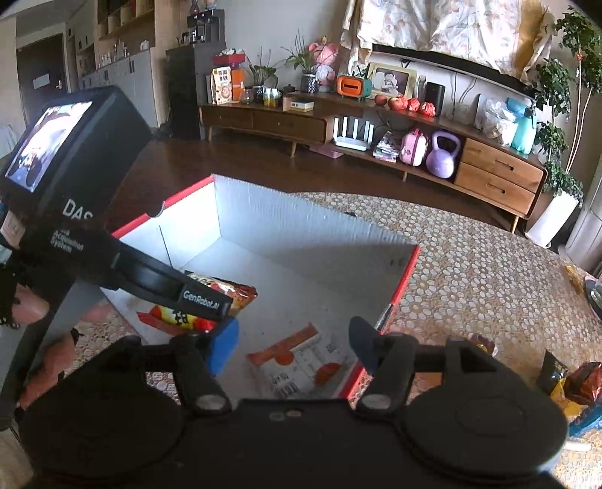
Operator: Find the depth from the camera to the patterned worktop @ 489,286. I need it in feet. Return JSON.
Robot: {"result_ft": 1.2}
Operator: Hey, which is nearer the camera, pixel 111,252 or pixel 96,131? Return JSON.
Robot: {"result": "pixel 96,131"}
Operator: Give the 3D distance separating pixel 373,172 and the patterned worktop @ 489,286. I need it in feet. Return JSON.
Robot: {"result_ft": 5.1}
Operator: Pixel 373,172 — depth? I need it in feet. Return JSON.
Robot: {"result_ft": 5.8}
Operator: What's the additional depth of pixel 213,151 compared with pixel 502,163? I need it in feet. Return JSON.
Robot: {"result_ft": 3.1}
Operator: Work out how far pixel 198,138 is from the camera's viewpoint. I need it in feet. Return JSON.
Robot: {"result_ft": 7.4}
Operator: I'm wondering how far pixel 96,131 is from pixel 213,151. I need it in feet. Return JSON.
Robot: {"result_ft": 7.2}
